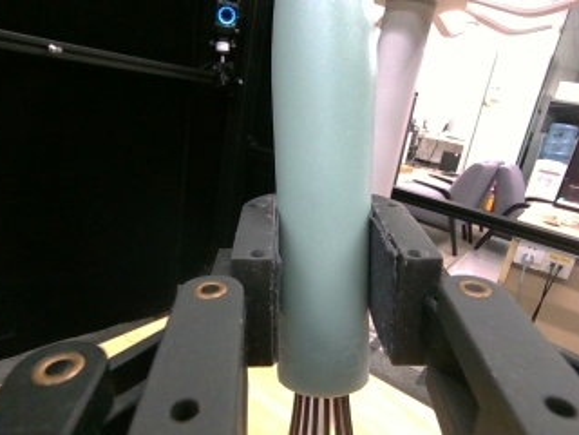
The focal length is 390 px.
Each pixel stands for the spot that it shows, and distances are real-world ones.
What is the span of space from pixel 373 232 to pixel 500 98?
4.877 meters

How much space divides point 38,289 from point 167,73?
0.733 m

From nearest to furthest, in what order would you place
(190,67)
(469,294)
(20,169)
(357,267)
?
(469,294)
(357,267)
(20,169)
(190,67)

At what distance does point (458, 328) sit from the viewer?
0.212 feet

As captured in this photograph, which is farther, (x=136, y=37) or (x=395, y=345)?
(x=136, y=37)

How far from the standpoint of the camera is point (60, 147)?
1055 mm

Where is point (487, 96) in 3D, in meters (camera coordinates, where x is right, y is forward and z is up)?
(2.189, 4.279, 1.329)

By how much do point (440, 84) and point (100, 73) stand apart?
433.4cm

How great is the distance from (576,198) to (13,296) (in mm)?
1918

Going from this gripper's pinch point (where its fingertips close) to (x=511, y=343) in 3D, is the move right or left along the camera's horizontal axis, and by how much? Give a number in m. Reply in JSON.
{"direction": "right", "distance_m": 0.023}

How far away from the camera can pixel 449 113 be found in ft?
14.923

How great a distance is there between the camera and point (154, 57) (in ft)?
3.823

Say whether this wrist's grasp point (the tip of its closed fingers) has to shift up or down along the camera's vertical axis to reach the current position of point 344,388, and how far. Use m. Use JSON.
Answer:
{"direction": "down", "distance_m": 0.035}

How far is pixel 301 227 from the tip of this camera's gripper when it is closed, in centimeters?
2.2

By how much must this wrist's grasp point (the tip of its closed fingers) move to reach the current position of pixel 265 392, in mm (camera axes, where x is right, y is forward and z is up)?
(-42, 393, -218)

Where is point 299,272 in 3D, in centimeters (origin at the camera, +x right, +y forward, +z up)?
(0.2, 9.3, -1.3)

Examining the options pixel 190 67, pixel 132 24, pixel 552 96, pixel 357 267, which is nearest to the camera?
pixel 357 267

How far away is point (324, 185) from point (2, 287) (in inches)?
50.12

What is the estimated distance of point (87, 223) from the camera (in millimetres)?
1193

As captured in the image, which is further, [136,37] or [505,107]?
[505,107]

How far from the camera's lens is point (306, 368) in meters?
0.094

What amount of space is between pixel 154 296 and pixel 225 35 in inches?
37.86

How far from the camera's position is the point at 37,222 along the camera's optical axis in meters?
1.079

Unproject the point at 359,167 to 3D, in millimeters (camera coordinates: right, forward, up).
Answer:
(16, 90, 11)

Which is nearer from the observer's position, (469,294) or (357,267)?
(469,294)

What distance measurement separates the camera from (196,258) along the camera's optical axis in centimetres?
158.4

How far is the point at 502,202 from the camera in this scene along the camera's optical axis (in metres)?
3.016
